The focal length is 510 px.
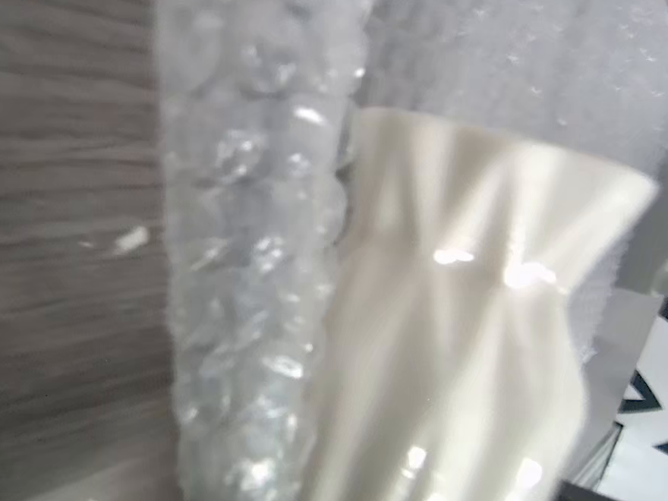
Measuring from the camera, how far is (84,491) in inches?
3.59

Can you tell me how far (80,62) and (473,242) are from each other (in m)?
0.063

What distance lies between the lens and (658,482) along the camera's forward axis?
748 millimetres

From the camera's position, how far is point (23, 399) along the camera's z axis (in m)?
0.075

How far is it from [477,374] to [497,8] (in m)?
0.092

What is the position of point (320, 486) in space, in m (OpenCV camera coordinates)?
(-0.003, 0.037, 0.086)

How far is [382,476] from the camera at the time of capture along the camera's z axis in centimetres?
8.5

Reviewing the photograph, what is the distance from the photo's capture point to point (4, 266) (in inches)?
2.60

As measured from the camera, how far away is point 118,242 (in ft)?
0.264

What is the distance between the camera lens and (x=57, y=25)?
0.202 ft

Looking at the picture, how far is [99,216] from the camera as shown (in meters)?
0.076

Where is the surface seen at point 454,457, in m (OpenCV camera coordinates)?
(0.018, 0.030, 0.086)

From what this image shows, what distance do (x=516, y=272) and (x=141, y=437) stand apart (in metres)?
0.075

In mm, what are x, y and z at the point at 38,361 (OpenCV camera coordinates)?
(-49, 17, 75)

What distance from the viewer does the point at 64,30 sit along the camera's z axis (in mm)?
63
